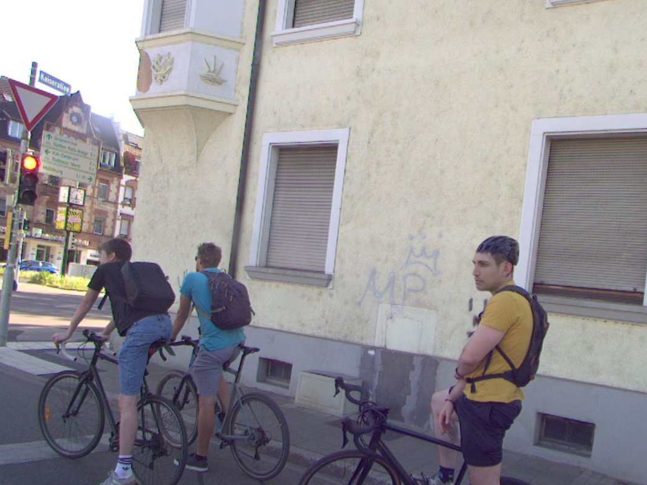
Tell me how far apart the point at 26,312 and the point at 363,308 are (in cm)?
1372

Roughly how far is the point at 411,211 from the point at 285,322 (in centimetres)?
239

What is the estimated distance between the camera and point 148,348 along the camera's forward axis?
14.2 feet

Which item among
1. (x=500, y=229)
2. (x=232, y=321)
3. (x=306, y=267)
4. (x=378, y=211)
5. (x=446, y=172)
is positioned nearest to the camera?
(x=232, y=321)

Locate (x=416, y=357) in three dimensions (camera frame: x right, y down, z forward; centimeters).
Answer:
(112, 133, 719)

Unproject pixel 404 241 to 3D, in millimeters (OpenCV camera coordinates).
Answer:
(1027, -7, 7583)

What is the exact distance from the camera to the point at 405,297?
746 cm

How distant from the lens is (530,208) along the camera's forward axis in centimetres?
671

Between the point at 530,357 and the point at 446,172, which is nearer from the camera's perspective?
the point at 530,357

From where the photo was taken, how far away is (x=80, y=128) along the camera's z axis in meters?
64.6

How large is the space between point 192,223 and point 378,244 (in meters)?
3.47

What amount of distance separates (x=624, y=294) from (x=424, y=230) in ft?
7.89

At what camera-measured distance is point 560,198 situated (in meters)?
6.71

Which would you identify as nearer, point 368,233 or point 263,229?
point 368,233

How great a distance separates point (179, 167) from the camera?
1019 centimetres

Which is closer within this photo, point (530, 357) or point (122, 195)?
point (530, 357)

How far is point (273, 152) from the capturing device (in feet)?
29.9

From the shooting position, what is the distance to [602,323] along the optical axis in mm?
6100

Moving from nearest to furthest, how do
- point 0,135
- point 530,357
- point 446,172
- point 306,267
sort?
point 530,357 → point 446,172 → point 306,267 → point 0,135

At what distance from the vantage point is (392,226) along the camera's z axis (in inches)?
303

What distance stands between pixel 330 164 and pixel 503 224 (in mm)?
2767

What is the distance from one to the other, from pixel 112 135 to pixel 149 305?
72.2 m

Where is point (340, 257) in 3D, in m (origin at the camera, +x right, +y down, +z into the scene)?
(0.24, 0.20, 8.13)
